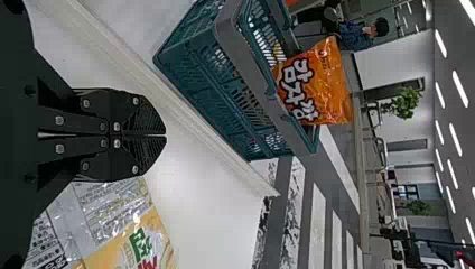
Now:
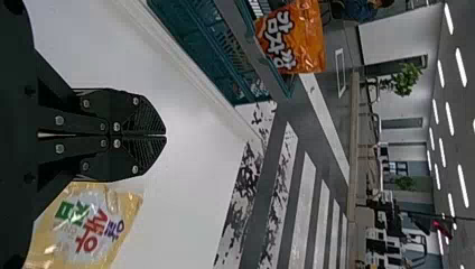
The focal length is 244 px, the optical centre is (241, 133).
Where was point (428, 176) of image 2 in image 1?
[440, 199]
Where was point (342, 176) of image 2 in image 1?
[352, 205]
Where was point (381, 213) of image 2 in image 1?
[397, 242]
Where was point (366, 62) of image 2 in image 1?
[365, 87]
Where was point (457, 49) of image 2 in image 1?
[454, 72]
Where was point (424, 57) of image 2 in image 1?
[421, 80]
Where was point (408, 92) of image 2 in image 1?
[410, 115]
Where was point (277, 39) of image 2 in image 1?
[295, 89]
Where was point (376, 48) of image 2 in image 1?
[374, 74]
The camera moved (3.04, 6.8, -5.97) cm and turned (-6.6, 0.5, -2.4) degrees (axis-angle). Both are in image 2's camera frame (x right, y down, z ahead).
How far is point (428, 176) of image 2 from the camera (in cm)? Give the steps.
In image 1: (440, 199)
Lens distortion: small
With the camera's turn undone = (440, 199) rotated by (6.6, -0.5, 2.4) degrees = (429, 177)
Shift in x = 429 - 428 = 1 px, too small to triangulate
Depth ≈ 1071.2 cm
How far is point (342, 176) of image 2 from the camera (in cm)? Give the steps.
In image 1: (352, 205)
Lens distortion: small
With the camera's turn undone = (352, 205) rotated by (6.6, -0.5, 2.4) degrees = (344, 179)
Shift in y = 179 - 176 = 3 px, too small to triangulate
Depth ≈ 536.5 cm
